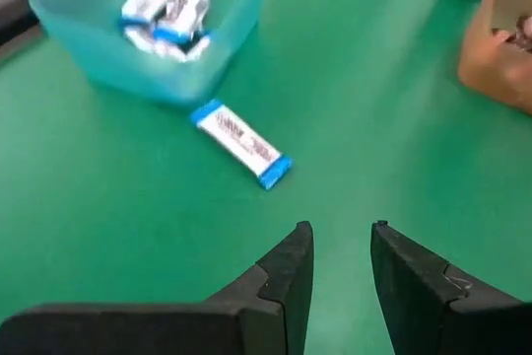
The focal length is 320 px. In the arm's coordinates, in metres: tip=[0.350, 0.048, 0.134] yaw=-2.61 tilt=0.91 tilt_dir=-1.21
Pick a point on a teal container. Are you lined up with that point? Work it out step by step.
Teal container: pixel (85, 15)
Spot straight below the gripper: (287, 305)
Gap right in the picture ~ -0.189 m
Gap up in the picture ~ 0.218 m
Picture right, in the arm's axes = (cos(yaw), sin(yaw)) = (cos(-2.61), sin(-2.61)) = (-0.862, -0.507)
Picture up, in the arm's axes = (-sin(yaw), cos(yaw)) = (0.507, -0.862)
Move = gap right * picture right + gap up * picture up = -0.189 * (-0.862, -0.507) + 0.218 * (0.507, -0.862) = (0.273, -0.092) m
New position = tip + move = (0.350, 0.048) + (0.273, -0.092) = (0.623, -0.044) m
Length of the move = sqrt(0.273**2 + (-0.092)**2) = 0.288 m
Lined up (within 0.02 m)? 0.288 >= 0.02, so no
